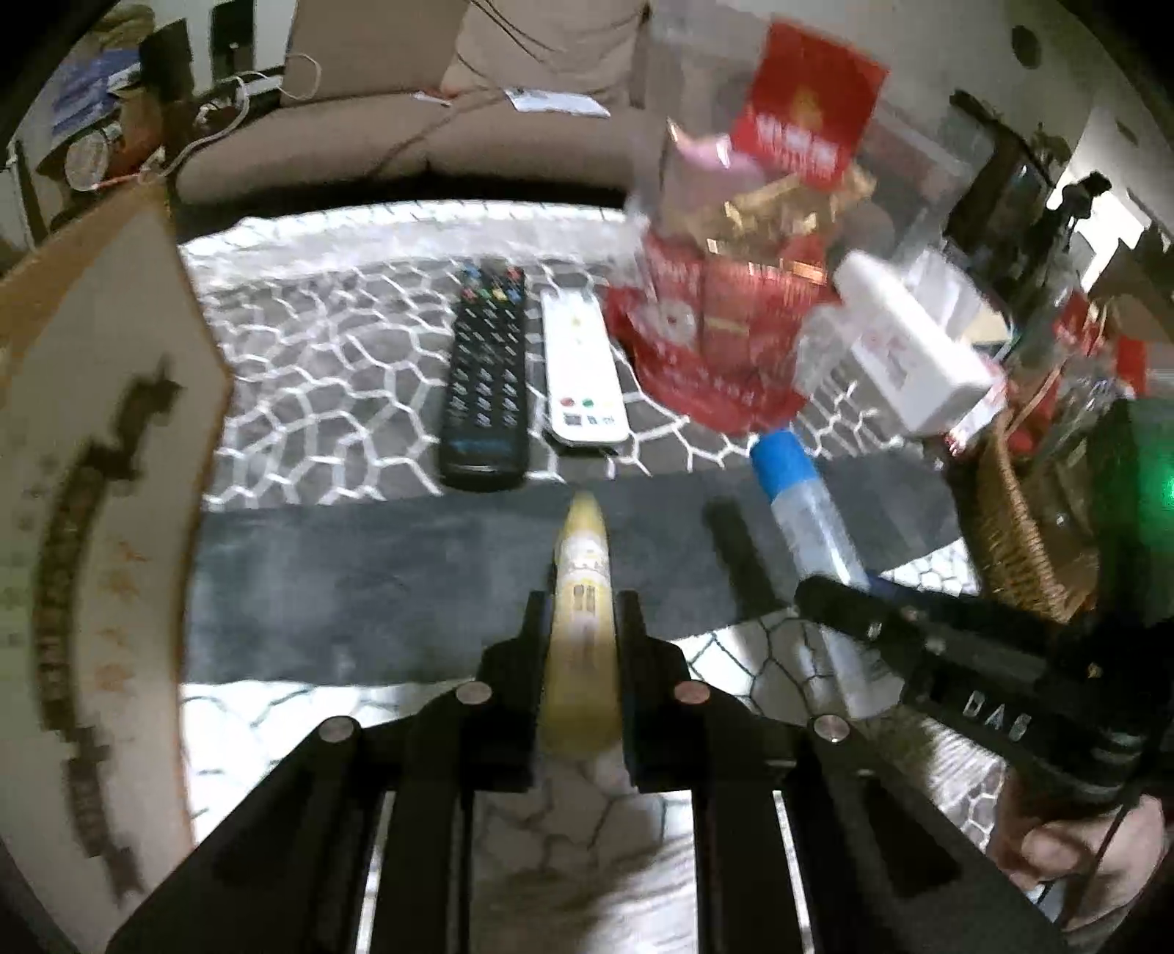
**Question:** need distance the black remote located at [483, 452] to the yellow marker located at [580, 687]
Answer in a sentence.
**Answer:** The actual distance between the black remote located at [483, 452] and the yellow marker located at [580, 687] is close to 13.7 cm.

**Question:** Can you estimate how wide the black remote actually is? Answer in a sentence.
**Answer:** A gripper closing on the black remote needs an opening of about 4.1 cm.

**Question:** What's the camera's distance to the black remote? Answer in a sentence.
**Answer:** Measured from the camera, the black remote is 20.7 cm away.

**Question:** What is the distance between the camera and the yellow marker located at [580, 687]? Answer in a sentence.
**Answer:** The camera is separated from the yellow marker located at [580, 687] by 9.4 cm.

